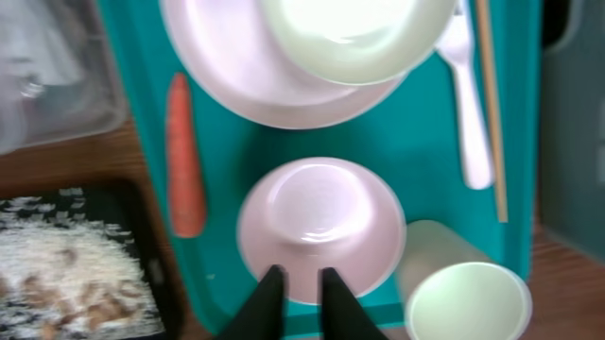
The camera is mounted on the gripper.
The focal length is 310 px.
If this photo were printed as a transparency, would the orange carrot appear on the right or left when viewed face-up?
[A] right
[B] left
[B]
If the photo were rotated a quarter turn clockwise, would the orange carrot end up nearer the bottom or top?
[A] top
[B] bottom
[A]
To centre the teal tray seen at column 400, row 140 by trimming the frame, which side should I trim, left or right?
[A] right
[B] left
[B]
